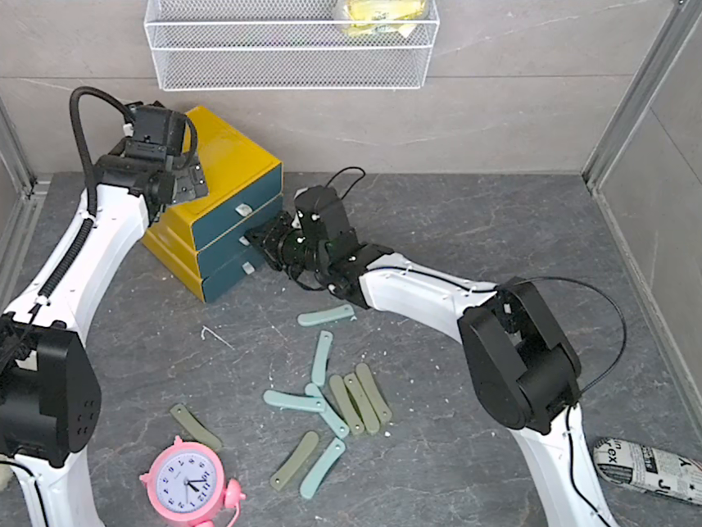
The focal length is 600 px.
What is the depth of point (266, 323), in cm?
101.8
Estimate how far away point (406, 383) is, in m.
0.948
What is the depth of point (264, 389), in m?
0.932
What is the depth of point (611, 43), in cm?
103.8
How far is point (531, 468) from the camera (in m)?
0.635
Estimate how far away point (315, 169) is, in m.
1.266
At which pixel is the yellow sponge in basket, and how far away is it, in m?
(365, 15), 0.865 m
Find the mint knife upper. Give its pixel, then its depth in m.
(314, 317), 1.007 m
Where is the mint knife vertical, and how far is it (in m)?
(320, 362), 0.962 m
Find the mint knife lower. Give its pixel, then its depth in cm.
(311, 484), 84.4 cm
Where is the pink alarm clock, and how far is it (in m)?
(187, 483), 0.822 m
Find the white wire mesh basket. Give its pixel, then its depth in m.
(334, 34), 0.912 m
